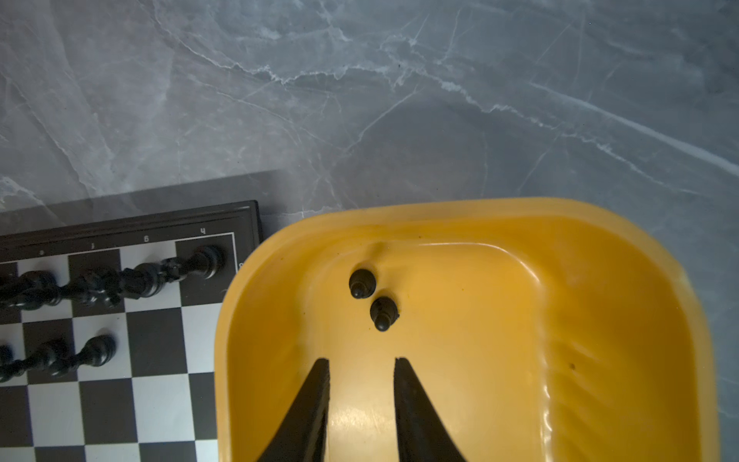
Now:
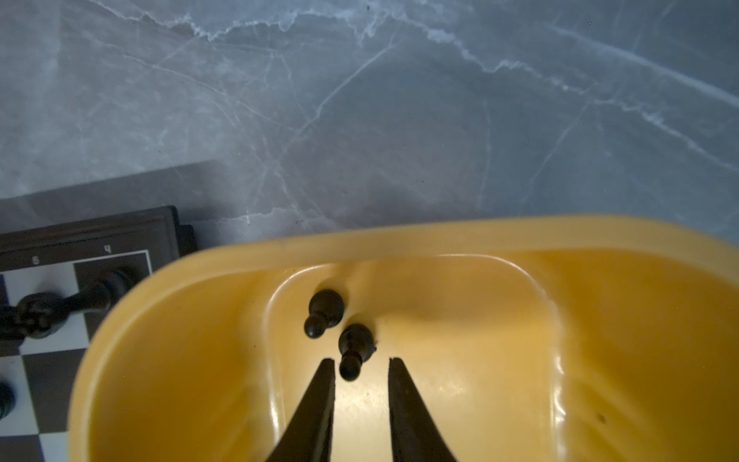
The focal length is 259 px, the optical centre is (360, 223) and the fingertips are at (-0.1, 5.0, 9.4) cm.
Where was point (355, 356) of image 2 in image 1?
[386, 314]
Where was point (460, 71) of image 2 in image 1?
[465, 111]
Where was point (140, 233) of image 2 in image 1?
[229, 219]
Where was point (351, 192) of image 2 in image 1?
[383, 196]
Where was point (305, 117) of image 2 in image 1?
[350, 140]
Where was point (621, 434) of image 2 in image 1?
[585, 374]
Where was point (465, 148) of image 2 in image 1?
[469, 166]
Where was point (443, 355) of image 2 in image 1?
[452, 320]
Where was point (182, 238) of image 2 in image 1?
[258, 225]
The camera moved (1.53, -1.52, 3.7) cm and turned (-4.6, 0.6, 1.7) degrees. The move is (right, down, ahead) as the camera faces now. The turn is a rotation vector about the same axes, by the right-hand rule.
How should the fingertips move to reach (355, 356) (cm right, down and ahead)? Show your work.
Same point in image 1: (386, 314)
Lens distortion: small
With the camera's turn undone = (386, 314) rotated by (4.6, -0.6, -1.7) degrees = (385, 290)
Parallax in y = 290 - 356 = -66 px
Pixels from centre = 290 - 223 = 67 px
Depth = (focal length * move down - pixels from centre * move ahead) / parallax = (259 * (-1.52) - 67 * 3.7) / (-66) = (-393.68 - 247.9) / (-66) = -641.58 / (-66) = 9.7 cm
Right of the camera: about -0.2 cm
Down from the camera: about 4.7 cm
Offset = (right, down, depth) - fingertips = (-0.2, 4.7, 9.7) - (-0.1, 5.0, 9.4) = (-0.1, -0.3, 0.3) cm
Between the fingers? yes
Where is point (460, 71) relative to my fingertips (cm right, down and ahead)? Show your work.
Same point in image 1: (465, 111)
Lens distortion: small
With the camera's turn undone = (465, 111) rotated by (4.6, -0.6, -1.7) degrees = (462, 83)
Parallax in y = 83 - 71 = 12 px
Pixels from centre = 83 - 223 = -140 px
Depth = (focal length * move down - pixels from centre * move ahead) / parallax = (259 * (-1.52) - (-140) * 3.7) / 12 = (-393.68 - (-518)) / 12 = 124.32 / 12 = 10.4 cm
Right of the camera: about 4.0 cm
Down from the camera: about -5.8 cm
Offset = (right, down, depth) - fingertips = (4.0, -5.8, 10.4) - (-0.1, 5.0, 9.4) = (4.1, -10.8, 1.0) cm
Between the fingers? no
